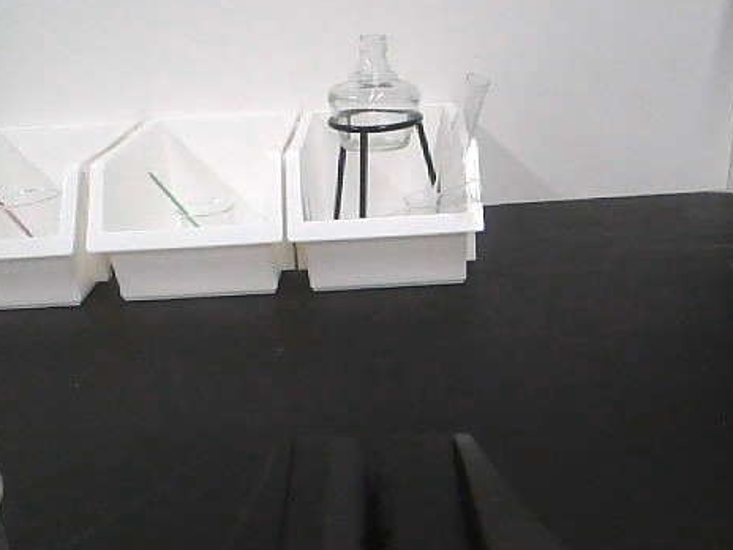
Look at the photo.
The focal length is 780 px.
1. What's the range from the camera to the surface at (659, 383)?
Roughly 476 mm.
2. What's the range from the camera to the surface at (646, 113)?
Roughly 795 mm.
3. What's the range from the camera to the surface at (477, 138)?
Roughly 806 mm.
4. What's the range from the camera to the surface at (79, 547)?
Roughly 368 mm.
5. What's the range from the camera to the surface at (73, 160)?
Roughly 794 mm.
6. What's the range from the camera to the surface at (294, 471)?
Roughly 105 mm.
